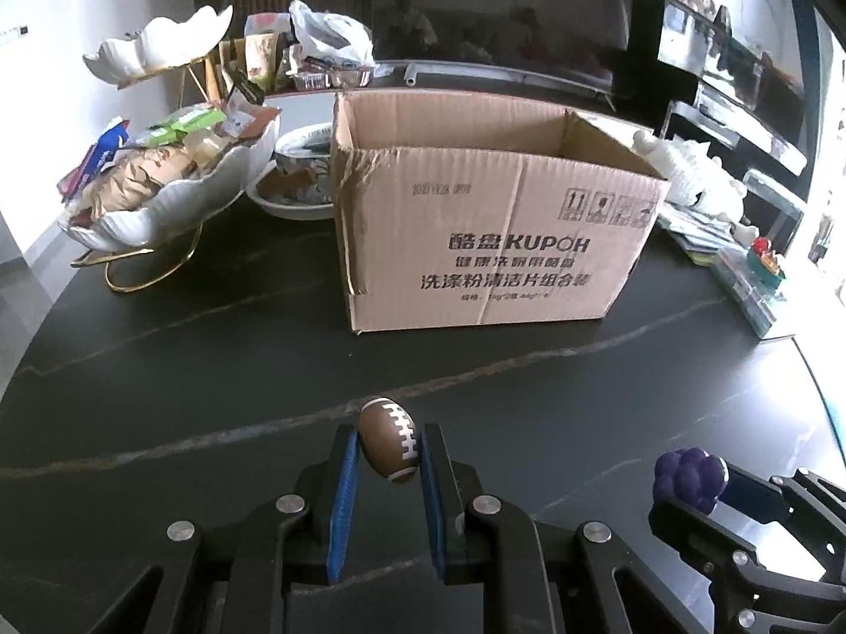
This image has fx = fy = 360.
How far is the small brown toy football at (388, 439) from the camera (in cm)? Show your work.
Physical span ≈ 3.0 cm
Edges: (381, 398), (397, 483)
Span in the image = √((397 − 381)² + (483 − 398)²) = 86 px
Depth = focal length × physical span ÷ span in the image = 360 × 3.0 ÷ 86 = 12.6 cm
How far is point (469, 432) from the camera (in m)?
0.234
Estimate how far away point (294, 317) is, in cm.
30.2
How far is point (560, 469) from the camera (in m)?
0.213
